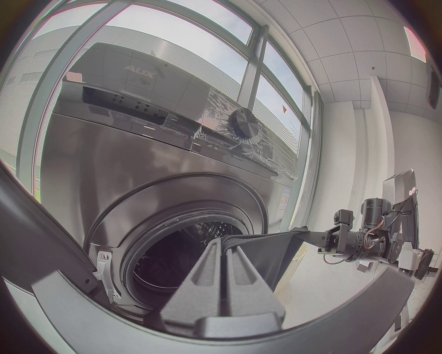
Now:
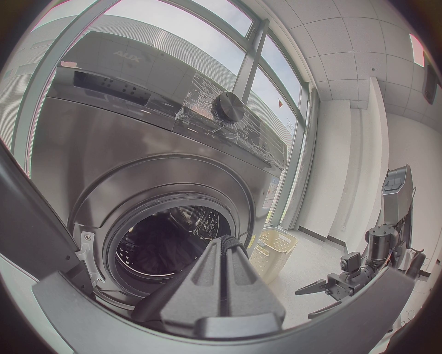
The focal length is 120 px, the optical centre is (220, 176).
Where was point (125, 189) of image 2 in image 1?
[143, 210]
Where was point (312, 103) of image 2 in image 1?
[315, 106]
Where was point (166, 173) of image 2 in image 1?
[184, 192]
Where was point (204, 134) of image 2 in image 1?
[221, 151]
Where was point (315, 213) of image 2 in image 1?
[324, 218]
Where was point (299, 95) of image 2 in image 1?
[302, 99]
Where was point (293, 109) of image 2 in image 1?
[297, 114]
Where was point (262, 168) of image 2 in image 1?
[275, 180]
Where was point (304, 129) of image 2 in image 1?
[309, 133]
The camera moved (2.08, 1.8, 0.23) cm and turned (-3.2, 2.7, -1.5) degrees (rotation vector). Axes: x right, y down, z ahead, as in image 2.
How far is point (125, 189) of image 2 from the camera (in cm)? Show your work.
In image 1: (143, 210)
Lens distortion: too large to triangulate
Depth ≈ 14.6 cm
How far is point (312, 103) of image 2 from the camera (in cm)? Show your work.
In image 1: (315, 106)
Lens distortion: too large to triangulate
Depth ≈ 177.8 cm
